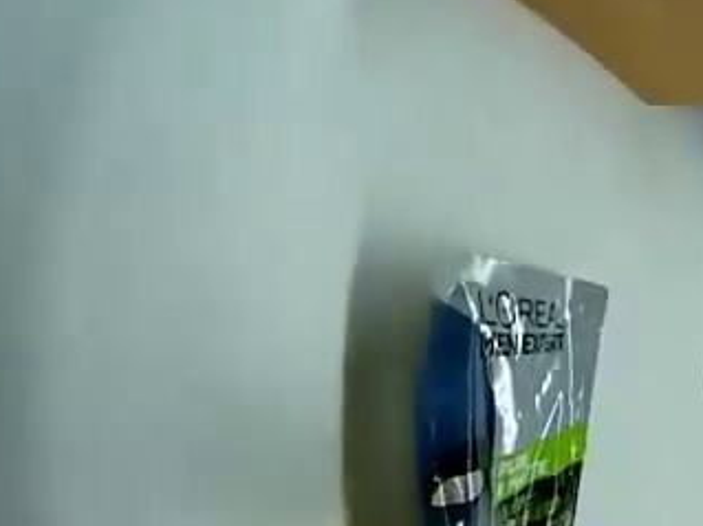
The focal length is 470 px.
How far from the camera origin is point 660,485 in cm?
22.3

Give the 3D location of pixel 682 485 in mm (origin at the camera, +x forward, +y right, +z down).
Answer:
(242, 232, 155)

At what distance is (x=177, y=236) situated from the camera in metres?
0.111

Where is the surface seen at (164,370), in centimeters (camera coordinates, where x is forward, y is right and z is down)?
(10.8, -4.8, 2.4)

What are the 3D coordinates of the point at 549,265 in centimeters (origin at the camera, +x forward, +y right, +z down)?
(17.2, 7.7, -0.1)

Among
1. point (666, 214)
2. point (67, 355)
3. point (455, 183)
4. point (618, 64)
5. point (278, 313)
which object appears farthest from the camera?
point (666, 214)

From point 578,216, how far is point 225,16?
15.6 centimetres

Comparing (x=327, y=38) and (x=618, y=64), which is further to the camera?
(x=618, y=64)

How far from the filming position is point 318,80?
129mm

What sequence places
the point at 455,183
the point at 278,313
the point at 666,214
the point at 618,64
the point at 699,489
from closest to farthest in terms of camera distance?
the point at 278,313 < the point at 455,183 < the point at 618,64 < the point at 666,214 < the point at 699,489

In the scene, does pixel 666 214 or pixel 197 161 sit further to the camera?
pixel 666 214

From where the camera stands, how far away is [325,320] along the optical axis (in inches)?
5.07

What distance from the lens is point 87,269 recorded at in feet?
0.330

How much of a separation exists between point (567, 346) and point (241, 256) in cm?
11.8

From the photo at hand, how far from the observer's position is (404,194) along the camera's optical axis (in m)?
0.142

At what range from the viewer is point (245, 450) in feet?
0.380

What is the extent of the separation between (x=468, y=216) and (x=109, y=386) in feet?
0.395

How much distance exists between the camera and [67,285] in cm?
9.8

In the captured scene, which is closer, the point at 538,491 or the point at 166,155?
the point at 166,155

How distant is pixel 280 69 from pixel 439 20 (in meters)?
0.064

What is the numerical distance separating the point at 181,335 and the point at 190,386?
1.3 cm

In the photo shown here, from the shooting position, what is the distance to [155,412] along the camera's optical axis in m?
0.106

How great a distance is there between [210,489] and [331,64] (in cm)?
12.3
